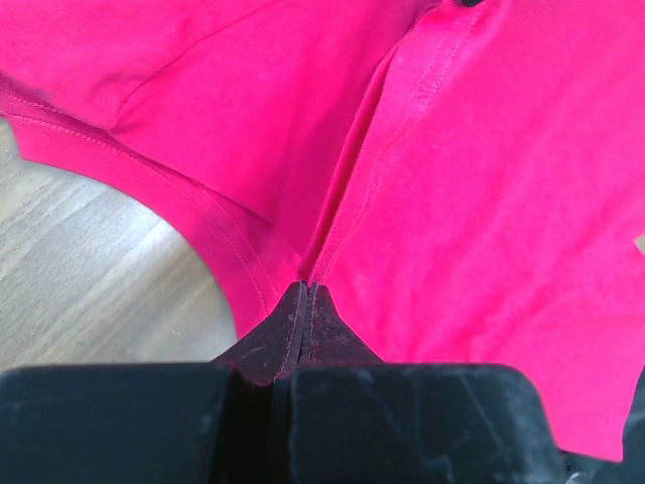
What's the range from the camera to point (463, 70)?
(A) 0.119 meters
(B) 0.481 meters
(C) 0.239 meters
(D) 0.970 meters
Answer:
C
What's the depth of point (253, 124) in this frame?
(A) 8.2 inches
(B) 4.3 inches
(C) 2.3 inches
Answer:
A
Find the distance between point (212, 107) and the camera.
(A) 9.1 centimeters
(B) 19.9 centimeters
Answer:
B
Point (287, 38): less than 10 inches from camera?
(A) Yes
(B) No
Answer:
A
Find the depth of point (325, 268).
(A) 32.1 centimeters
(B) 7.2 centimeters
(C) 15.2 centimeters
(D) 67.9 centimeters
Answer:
C
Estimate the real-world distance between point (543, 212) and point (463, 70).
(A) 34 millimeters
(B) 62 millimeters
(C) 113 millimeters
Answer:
C
